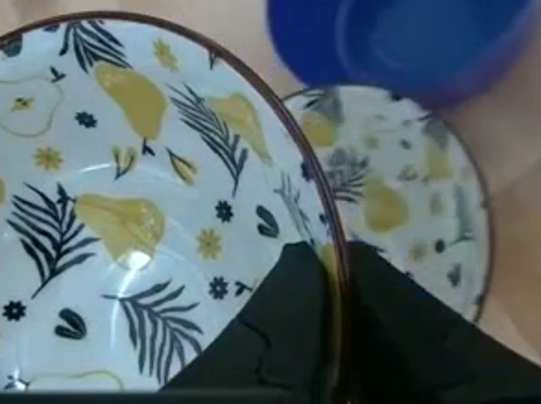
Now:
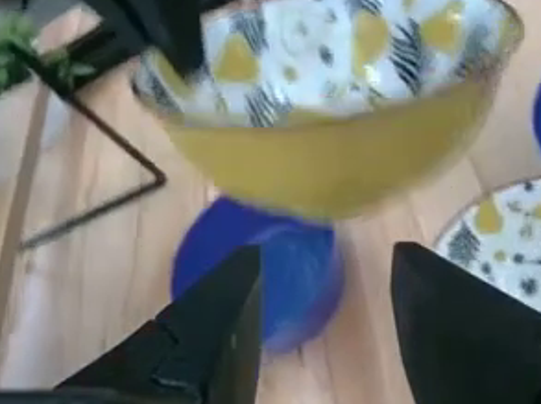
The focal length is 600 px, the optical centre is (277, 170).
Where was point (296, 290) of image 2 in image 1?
hidden
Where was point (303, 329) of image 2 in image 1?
hidden
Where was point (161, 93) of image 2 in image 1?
out of view
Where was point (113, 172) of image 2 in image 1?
out of view
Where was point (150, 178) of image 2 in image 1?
out of view
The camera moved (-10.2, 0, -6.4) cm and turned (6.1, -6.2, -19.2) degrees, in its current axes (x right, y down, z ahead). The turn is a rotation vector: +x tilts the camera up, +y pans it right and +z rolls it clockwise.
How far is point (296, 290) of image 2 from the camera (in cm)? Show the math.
In image 1: hidden, so can't triangulate
Depth by eye ≈ 40.6 cm
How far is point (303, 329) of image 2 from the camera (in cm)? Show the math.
In image 1: hidden, so can't triangulate
Depth by eye ≈ 37.0 cm
